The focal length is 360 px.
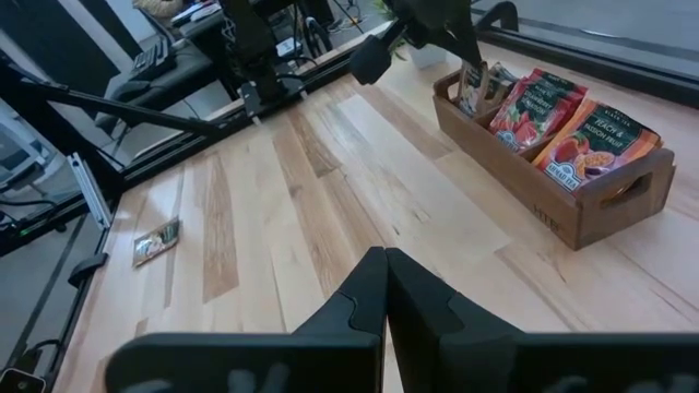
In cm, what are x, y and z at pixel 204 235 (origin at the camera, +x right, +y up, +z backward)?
(-20.4, -5.1, -49.1)

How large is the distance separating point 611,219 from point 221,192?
0.497 m

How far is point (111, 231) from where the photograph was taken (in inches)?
23.57

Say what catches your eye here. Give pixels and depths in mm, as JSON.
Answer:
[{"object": "wooden tray", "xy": [591, 223], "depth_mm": 268}]

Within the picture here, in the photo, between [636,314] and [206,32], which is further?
[206,32]

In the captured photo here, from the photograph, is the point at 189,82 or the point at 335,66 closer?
the point at 335,66

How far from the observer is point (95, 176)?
0.664 m

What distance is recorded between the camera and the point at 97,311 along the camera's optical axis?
17.86 inches

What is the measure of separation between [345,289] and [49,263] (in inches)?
29.16

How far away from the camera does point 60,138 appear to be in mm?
616

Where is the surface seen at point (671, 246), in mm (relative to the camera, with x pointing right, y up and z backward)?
(238, -35, -261)

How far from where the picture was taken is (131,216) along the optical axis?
61.2 cm

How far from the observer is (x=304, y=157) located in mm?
543

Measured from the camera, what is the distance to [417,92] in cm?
56.2

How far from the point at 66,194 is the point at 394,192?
2.373ft

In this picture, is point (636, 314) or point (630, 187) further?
point (630, 187)

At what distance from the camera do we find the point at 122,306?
443 mm

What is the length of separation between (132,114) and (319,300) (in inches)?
20.95
